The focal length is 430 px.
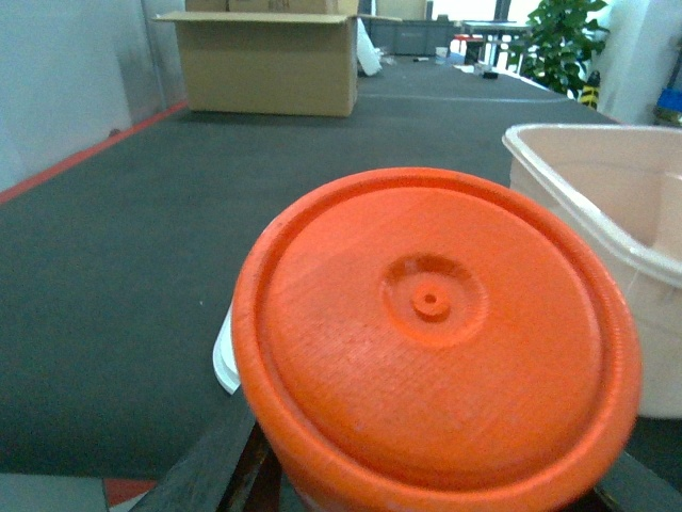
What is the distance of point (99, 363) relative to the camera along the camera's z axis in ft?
1.24

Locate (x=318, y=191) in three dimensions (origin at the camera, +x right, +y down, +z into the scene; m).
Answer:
(-0.005, -0.012, 0.068)

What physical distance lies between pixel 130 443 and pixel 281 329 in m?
0.33

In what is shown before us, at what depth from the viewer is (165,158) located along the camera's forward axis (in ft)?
2.86

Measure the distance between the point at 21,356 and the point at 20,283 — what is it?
0.14 m

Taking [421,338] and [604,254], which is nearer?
[421,338]

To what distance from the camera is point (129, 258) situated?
0.53 metres

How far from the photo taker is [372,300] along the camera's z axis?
62mm

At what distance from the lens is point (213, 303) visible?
1.485ft

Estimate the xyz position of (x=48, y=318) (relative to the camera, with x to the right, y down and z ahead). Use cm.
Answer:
(-30.2, 5.2, 42.8)

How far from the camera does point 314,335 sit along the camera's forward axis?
6.1 cm

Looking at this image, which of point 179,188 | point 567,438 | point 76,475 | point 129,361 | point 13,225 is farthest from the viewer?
point 179,188

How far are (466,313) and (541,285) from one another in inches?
0.47

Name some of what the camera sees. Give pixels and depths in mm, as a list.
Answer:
- round orange capacitor [433, 331]: 62 mm

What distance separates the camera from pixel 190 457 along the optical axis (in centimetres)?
6.6

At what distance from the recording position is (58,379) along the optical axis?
36.3cm

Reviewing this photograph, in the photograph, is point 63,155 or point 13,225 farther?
point 63,155

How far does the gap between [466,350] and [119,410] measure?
0.36 metres
